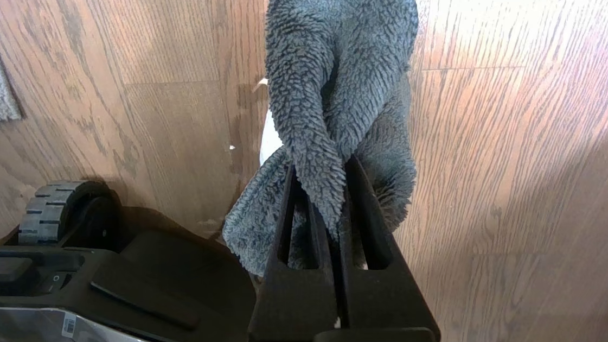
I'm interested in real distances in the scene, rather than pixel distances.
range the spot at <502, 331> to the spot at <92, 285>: 74.6 centimetres.
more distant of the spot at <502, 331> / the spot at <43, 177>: The spot at <502, 331>.
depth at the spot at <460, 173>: 53.2 centimetres.
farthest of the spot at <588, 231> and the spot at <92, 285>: The spot at <588, 231>.
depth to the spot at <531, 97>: 47.7 centimetres.
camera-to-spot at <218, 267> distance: 55.4 centimetres.
